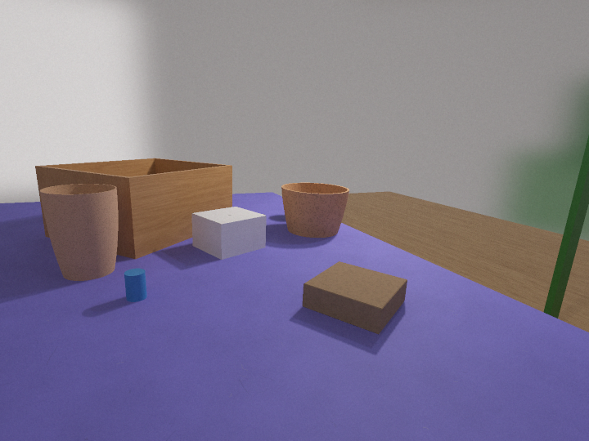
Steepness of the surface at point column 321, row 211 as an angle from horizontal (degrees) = 80
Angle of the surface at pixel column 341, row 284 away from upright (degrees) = 90
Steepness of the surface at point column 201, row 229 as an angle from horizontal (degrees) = 90
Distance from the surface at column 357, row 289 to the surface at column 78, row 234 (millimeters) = 352
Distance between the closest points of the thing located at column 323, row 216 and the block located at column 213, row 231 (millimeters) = 86
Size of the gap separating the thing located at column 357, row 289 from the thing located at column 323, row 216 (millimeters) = 194
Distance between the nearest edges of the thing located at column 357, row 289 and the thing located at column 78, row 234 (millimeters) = 271
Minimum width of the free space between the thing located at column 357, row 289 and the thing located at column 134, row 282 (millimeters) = 191
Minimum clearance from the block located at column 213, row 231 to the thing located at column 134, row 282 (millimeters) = 144
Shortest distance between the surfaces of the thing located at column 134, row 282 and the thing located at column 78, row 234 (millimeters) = 71
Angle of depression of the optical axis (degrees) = 15
